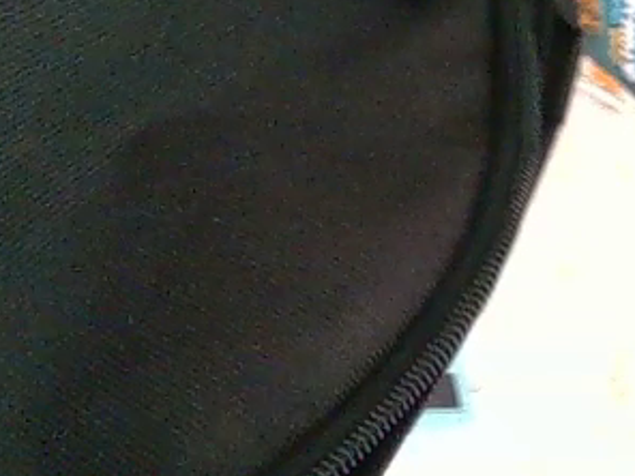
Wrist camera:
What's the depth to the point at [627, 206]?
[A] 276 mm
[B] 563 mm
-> [B]
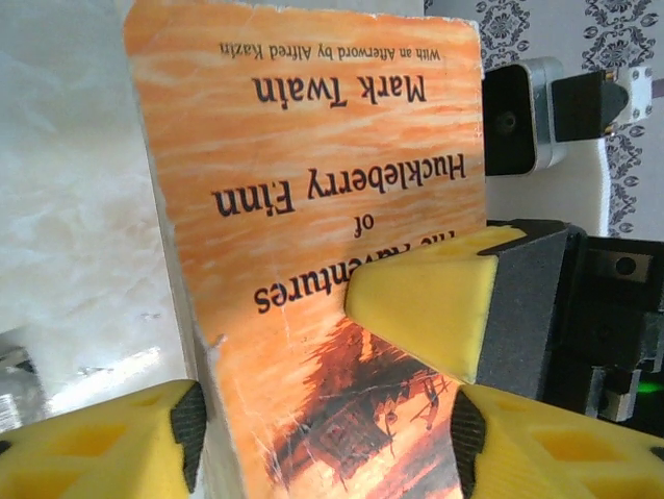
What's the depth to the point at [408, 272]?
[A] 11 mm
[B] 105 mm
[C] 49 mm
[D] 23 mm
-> [B]
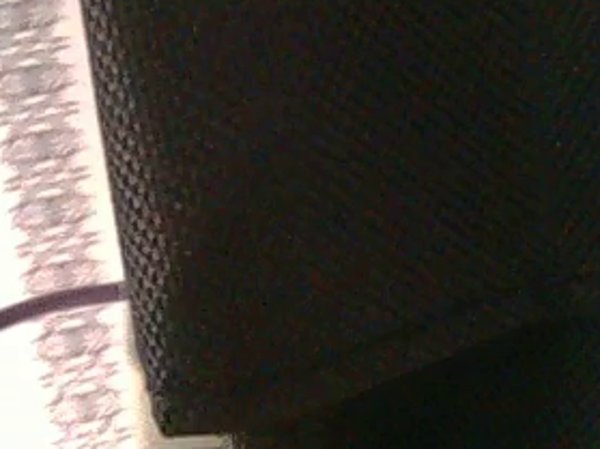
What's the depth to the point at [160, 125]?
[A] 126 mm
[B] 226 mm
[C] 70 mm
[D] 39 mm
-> [C]
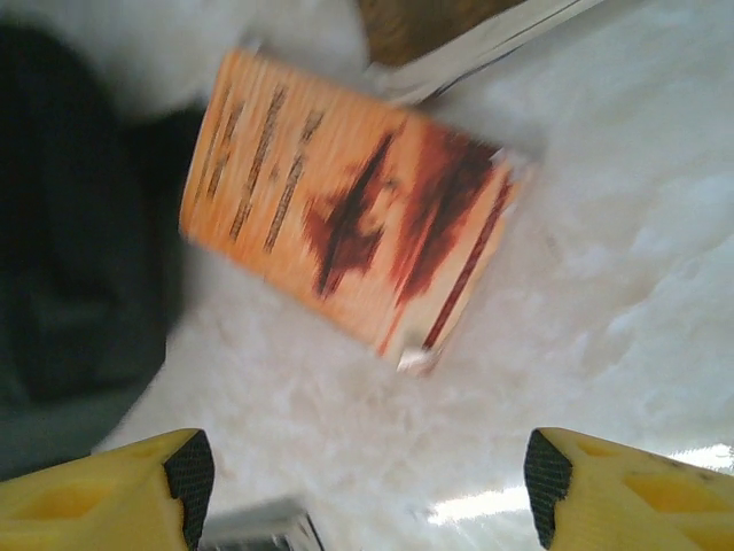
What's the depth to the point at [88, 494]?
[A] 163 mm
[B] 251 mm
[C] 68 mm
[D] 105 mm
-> [C]
